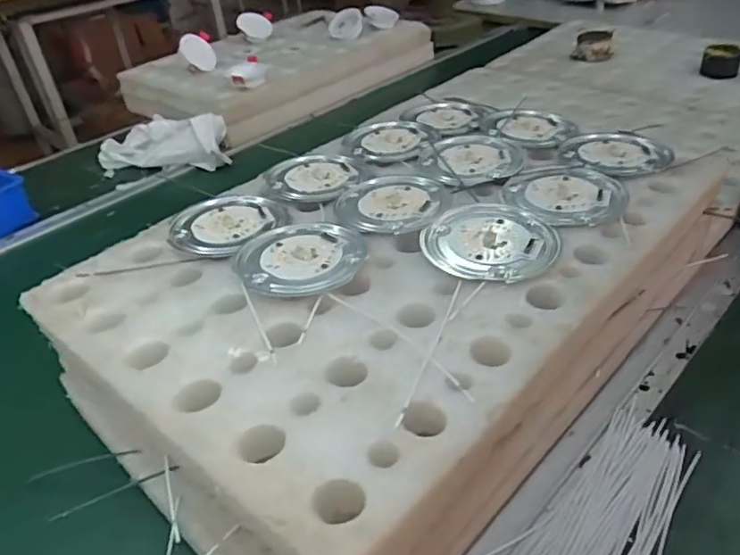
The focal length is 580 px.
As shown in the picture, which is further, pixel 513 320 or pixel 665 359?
pixel 665 359

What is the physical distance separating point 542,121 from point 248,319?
42.7 cm

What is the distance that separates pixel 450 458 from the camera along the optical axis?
30.2 centimetres

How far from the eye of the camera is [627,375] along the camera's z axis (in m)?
0.512

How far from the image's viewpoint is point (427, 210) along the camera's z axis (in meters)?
0.503

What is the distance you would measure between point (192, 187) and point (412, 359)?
687 millimetres

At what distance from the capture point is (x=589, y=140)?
602 millimetres

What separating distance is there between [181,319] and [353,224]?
0.538 feet

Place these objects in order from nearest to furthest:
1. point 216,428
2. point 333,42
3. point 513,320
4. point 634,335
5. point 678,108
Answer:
point 216,428 → point 513,320 → point 634,335 → point 678,108 → point 333,42

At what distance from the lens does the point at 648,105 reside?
0.948 metres

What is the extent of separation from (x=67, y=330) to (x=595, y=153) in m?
0.500

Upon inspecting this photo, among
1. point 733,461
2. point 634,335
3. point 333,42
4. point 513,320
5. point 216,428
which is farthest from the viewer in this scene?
point 333,42

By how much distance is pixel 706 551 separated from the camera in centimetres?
38.4

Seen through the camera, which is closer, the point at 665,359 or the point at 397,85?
the point at 665,359

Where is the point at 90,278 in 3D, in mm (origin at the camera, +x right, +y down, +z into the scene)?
(-228, 1, 472)

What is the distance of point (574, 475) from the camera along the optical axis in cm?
44.0

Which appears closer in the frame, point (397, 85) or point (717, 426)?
point (717, 426)

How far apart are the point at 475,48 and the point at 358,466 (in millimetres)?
1291

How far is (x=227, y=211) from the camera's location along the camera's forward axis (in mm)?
535

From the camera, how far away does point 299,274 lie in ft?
1.443

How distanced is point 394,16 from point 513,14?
0.401 meters

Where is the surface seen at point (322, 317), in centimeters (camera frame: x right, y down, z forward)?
(-3.3, 2.8, 40.6)

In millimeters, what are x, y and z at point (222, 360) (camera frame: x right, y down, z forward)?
(-98, 55, 383)
